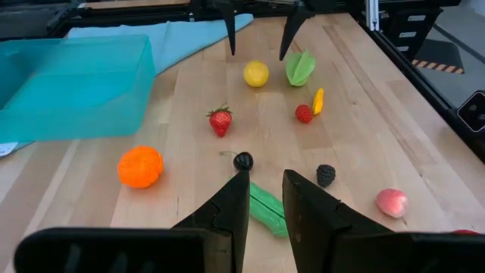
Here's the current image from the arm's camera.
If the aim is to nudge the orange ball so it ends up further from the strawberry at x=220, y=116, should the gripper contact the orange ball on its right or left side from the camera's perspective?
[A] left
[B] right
[B]
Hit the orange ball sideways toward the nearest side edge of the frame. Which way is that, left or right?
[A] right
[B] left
[B]
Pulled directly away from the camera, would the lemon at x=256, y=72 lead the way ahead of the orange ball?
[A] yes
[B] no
[A]
